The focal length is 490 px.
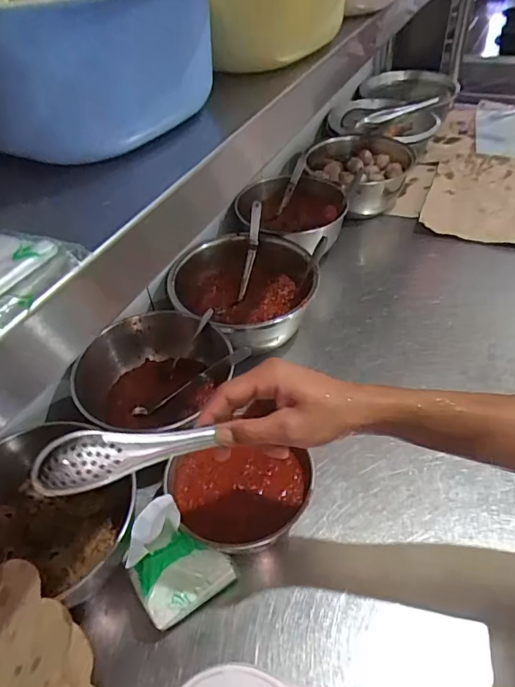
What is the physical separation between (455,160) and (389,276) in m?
0.513

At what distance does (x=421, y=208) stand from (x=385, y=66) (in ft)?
2.696

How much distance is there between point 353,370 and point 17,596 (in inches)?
20.62

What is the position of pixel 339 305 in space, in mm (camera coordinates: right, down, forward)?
(144, -67, 852)

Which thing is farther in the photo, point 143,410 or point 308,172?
point 308,172

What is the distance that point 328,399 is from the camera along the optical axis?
1.284 feet

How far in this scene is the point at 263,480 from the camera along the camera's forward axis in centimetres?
56.2

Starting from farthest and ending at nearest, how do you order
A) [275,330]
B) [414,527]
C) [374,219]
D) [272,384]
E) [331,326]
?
[374,219] > [331,326] > [275,330] > [414,527] > [272,384]

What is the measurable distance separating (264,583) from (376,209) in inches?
29.80

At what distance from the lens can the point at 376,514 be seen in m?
0.587

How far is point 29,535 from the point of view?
22.22 inches

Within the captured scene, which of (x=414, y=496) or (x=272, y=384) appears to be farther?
(x=414, y=496)

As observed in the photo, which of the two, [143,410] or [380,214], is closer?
[143,410]

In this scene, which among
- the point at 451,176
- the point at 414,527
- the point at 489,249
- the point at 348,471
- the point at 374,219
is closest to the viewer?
the point at 414,527

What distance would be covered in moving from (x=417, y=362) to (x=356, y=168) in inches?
22.46

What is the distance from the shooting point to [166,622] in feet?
1.619

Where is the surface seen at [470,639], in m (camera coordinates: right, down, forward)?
(0.214, 0.297, 0.490)

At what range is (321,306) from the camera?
0.849 m

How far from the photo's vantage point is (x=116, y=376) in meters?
0.721

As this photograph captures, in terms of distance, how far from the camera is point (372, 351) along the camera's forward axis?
2.576 ft

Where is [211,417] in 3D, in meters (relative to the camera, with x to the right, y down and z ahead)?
(-0.038, 0.061, 0.402)

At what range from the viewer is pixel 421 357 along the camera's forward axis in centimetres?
76.2

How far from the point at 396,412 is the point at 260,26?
0.512 m
